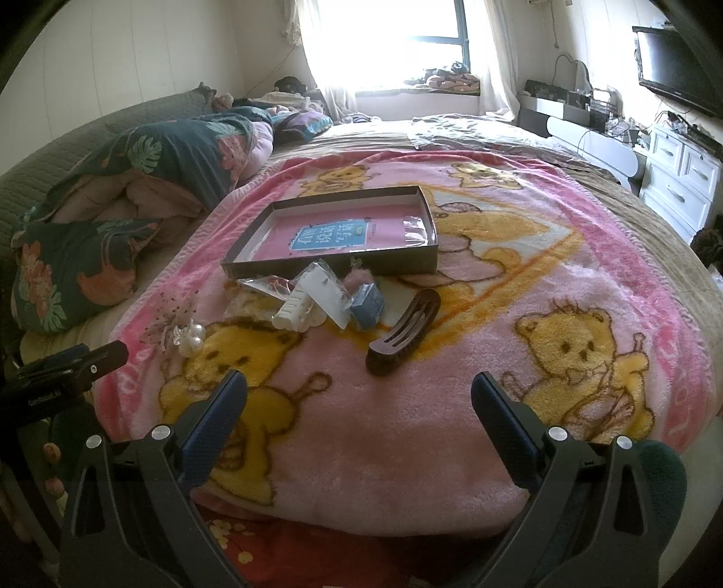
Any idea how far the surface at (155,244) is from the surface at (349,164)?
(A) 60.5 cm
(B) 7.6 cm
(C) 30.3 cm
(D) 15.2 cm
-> (A) 60.5 cm
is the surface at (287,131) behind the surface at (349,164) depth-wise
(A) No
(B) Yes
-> (B) Yes
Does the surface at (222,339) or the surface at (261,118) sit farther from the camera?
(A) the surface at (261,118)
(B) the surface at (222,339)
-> (A) the surface at (261,118)
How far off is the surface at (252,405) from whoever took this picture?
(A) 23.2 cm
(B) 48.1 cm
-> (A) 23.2 cm
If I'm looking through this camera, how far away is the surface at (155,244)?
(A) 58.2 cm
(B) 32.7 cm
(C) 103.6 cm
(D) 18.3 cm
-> (A) 58.2 cm
